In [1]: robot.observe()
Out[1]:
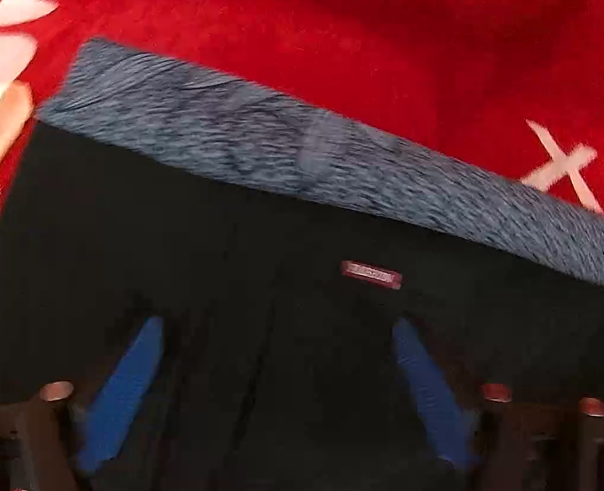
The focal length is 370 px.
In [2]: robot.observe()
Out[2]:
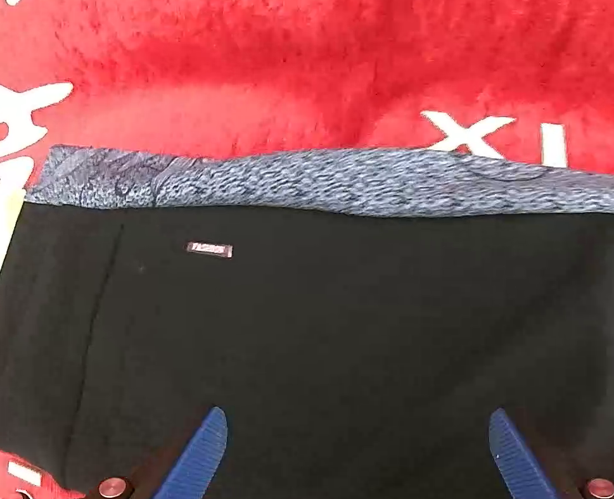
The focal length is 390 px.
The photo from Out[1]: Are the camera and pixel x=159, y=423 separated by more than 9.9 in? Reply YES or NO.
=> NO.
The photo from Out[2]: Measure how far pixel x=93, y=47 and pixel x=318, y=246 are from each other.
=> 9.8 in.
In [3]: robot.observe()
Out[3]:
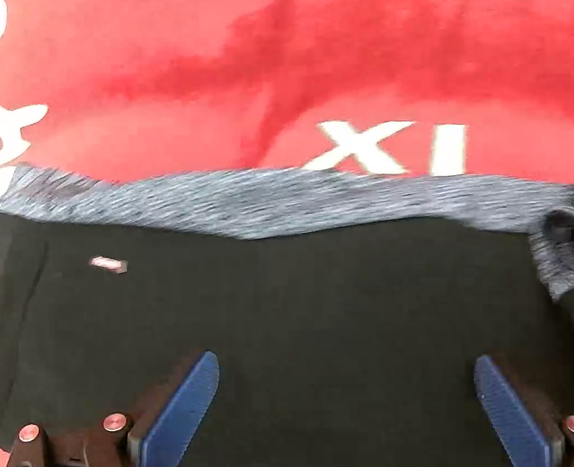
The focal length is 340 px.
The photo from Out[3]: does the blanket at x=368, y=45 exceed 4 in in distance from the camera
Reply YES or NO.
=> YES.
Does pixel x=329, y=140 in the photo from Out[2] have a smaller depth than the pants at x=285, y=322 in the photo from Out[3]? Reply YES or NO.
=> NO.
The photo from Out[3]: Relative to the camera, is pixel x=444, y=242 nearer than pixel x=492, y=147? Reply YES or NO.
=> YES.
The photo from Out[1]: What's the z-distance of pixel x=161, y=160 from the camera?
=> 5.7 in.
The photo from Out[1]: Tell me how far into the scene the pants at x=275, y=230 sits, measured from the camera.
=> 5.9 in.
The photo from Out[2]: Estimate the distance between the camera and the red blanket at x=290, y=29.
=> 8.7 in.
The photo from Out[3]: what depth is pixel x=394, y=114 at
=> 8.6 in.
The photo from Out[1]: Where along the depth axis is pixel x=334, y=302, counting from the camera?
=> 5.8 in.
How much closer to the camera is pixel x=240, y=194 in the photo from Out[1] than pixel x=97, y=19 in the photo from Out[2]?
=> 2.8 in.
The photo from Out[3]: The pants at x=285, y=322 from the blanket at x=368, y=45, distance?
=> 7.0 in.
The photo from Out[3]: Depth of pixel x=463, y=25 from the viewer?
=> 6.4 in.
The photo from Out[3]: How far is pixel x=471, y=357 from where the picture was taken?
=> 4.3 in.
